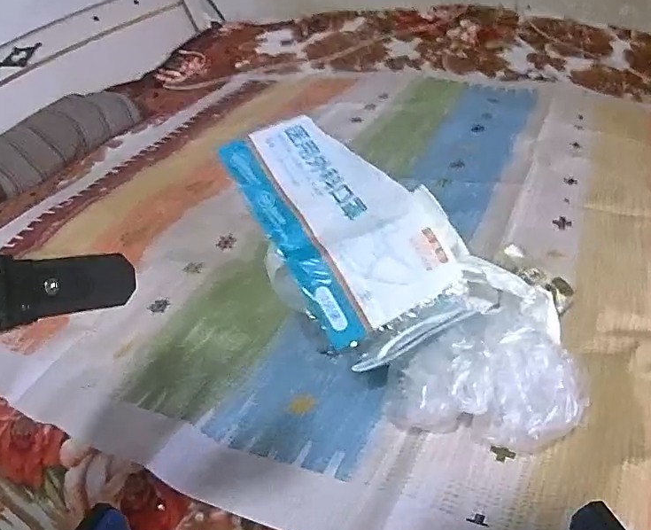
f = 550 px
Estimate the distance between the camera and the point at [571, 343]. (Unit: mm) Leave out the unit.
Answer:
389
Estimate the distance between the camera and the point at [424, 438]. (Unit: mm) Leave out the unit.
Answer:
335
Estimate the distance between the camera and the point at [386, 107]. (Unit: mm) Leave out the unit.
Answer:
866
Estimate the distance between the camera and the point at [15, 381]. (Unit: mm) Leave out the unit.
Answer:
437
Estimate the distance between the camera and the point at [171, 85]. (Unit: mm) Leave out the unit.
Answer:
1197
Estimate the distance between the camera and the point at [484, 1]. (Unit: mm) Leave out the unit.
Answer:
1150
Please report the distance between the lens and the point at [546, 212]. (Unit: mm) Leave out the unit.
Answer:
547
